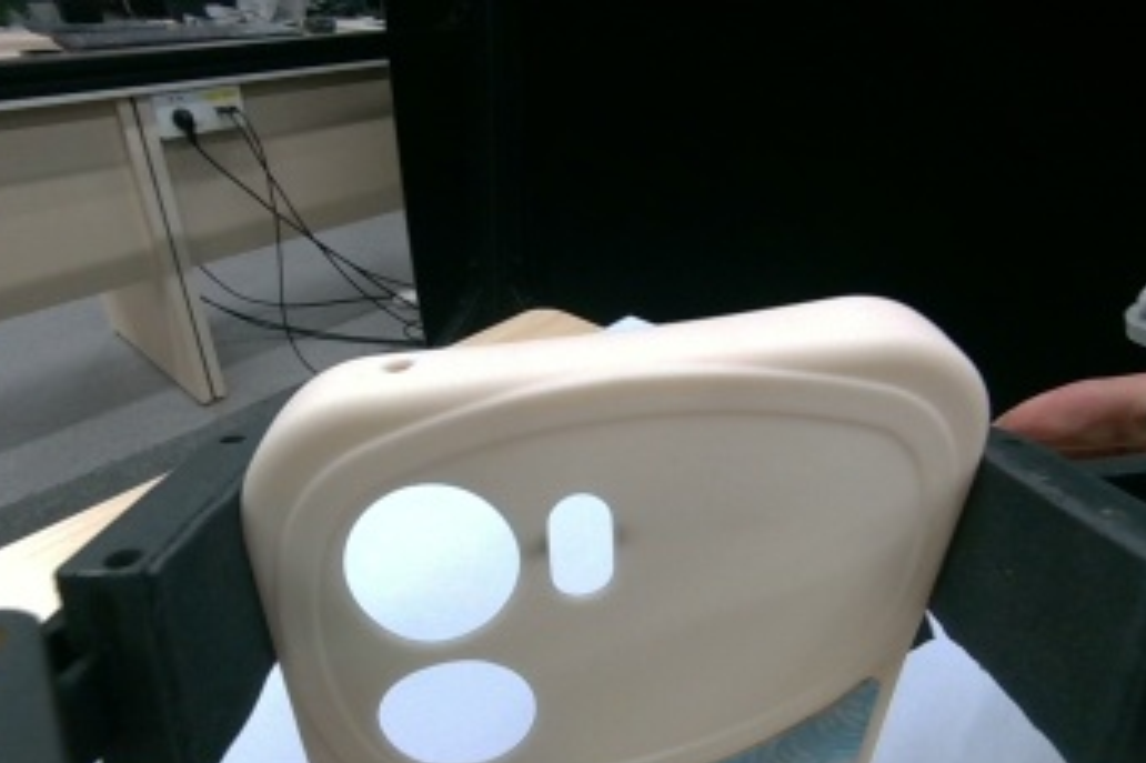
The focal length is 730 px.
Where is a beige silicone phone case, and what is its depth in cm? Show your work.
Pixel: (561, 638)
Edges: (265, 605), (955, 517)
Apparent size = √((955 - 265)² + (605 - 517)²) = 696 px
Physical size ≈ 8.0 cm
Distance = focal length × physical size / apparent size = 730 × 8.0 / 696 = 8.4 cm
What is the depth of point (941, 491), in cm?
8.3
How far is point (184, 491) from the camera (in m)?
0.08
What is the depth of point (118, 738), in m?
0.07
